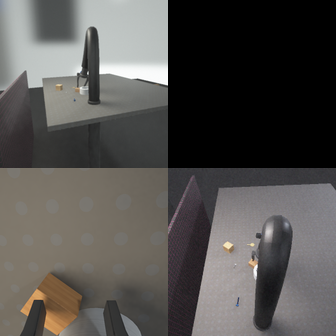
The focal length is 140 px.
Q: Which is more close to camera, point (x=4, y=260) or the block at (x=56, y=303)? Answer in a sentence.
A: Of point (x=4, y=260) and the block at (x=56, y=303), nearest the camera position is the block at (x=56, y=303).
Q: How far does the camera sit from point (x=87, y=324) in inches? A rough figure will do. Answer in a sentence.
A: The z-distance from the camera to point (x=87, y=324) is 6 in.
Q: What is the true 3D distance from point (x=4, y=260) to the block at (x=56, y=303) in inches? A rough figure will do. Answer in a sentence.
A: The straight-line distance between point (x=4, y=260) and the block at (x=56, y=303) is 3 in.
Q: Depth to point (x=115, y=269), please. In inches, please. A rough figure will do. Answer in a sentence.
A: Point (x=115, y=269) lies at roughly 6 in from the camera.
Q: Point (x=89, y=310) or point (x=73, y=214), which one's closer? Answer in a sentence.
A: Between point (x=73, y=214) and point (x=89, y=310), the one closer to the camera is point (x=73, y=214).
